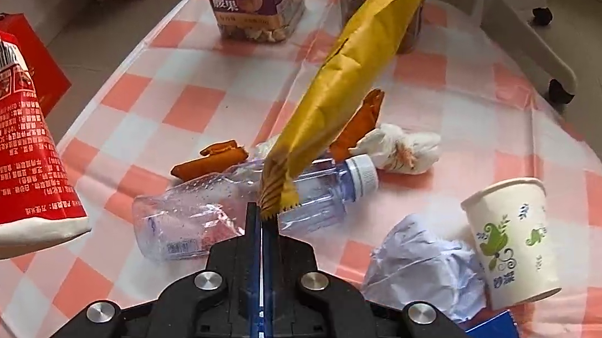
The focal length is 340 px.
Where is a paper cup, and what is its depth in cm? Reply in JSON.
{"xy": [508, 214], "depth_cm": 17.3}
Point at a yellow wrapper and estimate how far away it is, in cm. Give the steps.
Pixel: (369, 41)
Edges: (321, 66), (366, 93)
Size in the image = √((366 − 321)² + (93 − 66)²) = 52 px
True size ≈ 1.4 cm
Distance from the camera = focal length × true size / size in the image = 340 × 1.4 / 52 = 9.2 cm
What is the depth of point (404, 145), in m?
0.249
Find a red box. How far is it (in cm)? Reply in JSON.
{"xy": [49, 78], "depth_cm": 84.5}
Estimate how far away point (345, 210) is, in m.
0.243
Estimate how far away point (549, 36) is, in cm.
65.4
